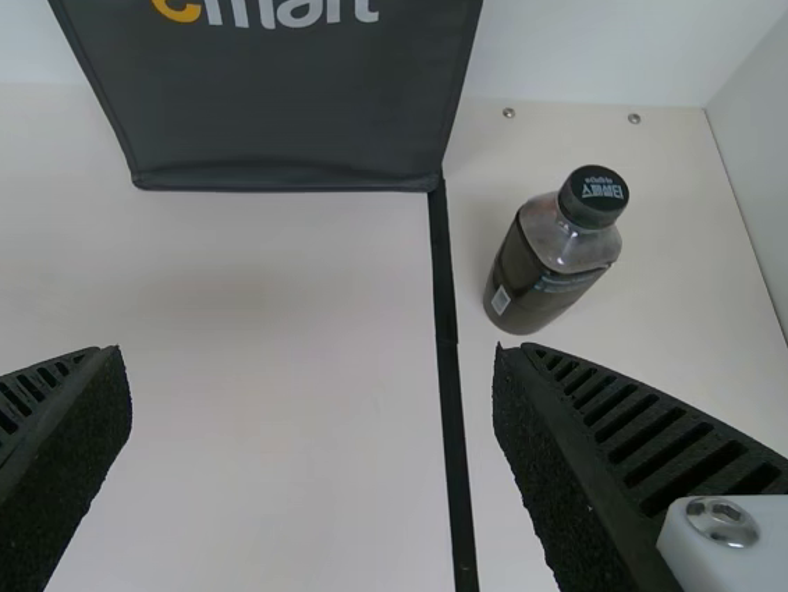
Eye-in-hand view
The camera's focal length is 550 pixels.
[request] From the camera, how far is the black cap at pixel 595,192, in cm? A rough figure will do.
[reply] 34 cm
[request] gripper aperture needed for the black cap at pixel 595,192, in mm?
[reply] 38 mm
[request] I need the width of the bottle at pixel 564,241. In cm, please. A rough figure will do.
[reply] 7 cm
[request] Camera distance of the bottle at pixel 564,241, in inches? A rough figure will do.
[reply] 14 in
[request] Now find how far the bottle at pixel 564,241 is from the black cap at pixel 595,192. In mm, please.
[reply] 38 mm
